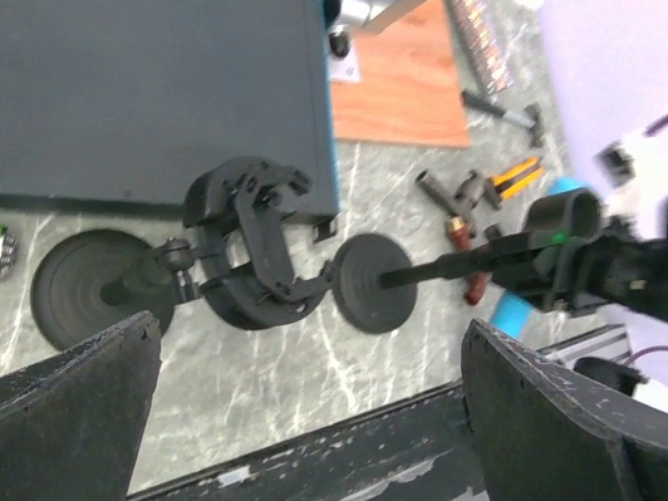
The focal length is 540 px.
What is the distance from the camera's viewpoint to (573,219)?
417mm

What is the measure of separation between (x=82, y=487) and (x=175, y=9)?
1.443ft

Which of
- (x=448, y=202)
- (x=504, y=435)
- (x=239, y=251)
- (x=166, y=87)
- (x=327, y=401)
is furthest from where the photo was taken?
(x=448, y=202)

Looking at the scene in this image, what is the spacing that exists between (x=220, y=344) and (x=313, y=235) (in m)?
0.138

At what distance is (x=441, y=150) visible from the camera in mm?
696

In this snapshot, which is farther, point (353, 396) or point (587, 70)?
point (587, 70)

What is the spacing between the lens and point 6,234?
0.377 metres

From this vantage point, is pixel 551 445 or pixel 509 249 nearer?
pixel 551 445

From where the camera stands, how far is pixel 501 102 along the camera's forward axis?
0.790m

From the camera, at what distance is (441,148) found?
0.695 meters

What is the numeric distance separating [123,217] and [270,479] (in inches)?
10.47

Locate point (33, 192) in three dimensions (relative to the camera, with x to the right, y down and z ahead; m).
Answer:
(-0.207, -0.040, 0.372)

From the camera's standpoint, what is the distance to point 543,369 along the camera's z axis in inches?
4.03

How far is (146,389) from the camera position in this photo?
0.453 ft

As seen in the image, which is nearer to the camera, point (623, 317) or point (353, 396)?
point (353, 396)

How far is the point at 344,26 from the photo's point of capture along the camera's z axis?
55.2cm

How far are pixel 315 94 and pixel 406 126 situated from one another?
0.551 ft

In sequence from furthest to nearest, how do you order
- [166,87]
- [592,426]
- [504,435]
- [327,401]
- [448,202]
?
[448,202]
[327,401]
[166,87]
[504,435]
[592,426]

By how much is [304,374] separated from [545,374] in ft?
1.460

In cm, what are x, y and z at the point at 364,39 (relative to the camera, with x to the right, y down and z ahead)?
(3.6, -24.6, 63.6)

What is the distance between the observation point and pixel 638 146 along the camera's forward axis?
452 millimetres

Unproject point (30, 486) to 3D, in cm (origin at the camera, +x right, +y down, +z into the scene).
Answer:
(-4.8, 3.7, 8.4)

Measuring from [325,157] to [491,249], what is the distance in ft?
0.592
